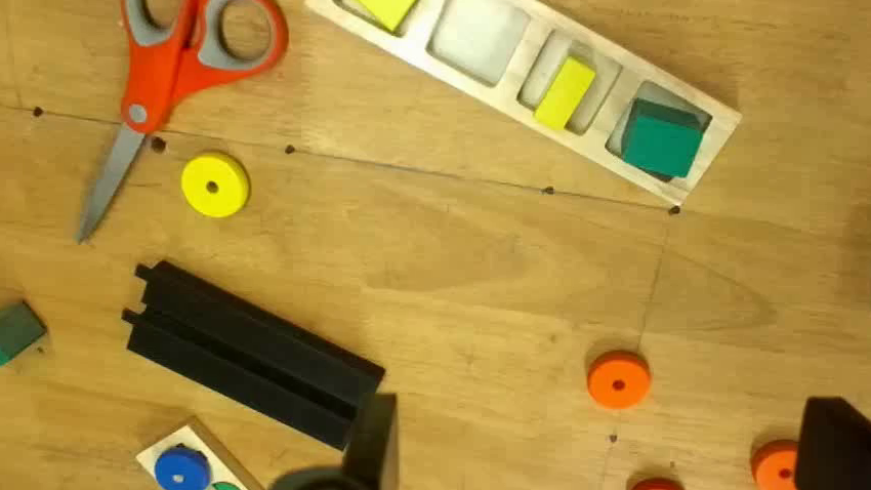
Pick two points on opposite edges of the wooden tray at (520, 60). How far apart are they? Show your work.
True span ≈ 5.3 cm
Opposite edges: (491, 107), (547, 5)
Apparent span = √((547 − 491)² + (107 − 5)²) = 116 px
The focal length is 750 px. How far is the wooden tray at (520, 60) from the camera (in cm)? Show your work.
Distance = focal length × true span / apparent span = 750 × 5.3 / 116 = 34.3 cm
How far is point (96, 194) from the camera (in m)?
0.435
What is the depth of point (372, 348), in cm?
46.9
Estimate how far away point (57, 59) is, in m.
0.410
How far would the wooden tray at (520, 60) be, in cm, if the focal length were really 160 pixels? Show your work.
Distance = focal length × true span / apparent span = 160 × 5.3 / 116 = 7.3 cm
